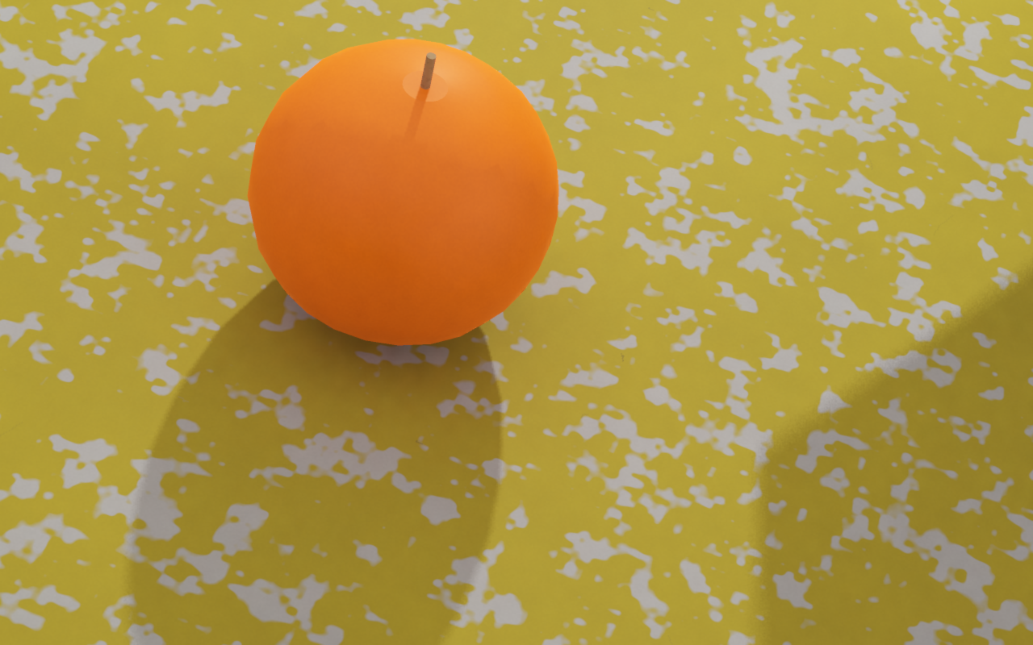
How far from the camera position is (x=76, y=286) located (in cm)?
72.9

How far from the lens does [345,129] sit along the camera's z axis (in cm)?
68.7

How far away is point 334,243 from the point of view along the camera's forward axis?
2.255ft

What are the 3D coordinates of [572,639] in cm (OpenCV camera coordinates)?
(1.4, 7.8, 67.7)

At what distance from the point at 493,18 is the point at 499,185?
0.16 meters

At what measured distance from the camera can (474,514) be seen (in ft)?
2.29

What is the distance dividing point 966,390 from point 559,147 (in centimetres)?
13.7

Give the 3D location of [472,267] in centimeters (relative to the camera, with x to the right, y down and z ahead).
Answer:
(-1.1, -1.4, 69.2)

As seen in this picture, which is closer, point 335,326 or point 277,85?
point 335,326

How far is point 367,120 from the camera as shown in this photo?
0.69m

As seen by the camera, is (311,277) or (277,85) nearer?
(311,277)

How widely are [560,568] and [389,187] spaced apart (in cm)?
10.5

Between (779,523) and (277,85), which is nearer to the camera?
(779,523)

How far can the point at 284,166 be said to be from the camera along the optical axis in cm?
69.4

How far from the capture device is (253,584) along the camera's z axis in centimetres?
67.2

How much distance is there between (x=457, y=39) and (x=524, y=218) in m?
0.14

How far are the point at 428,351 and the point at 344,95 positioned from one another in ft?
0.26

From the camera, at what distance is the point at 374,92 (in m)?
0.69

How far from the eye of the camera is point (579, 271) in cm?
76.6

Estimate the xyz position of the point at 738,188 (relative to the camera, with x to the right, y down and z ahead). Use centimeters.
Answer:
(6.5, -3.9, 80.2)

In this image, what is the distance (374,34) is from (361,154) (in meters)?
0.14
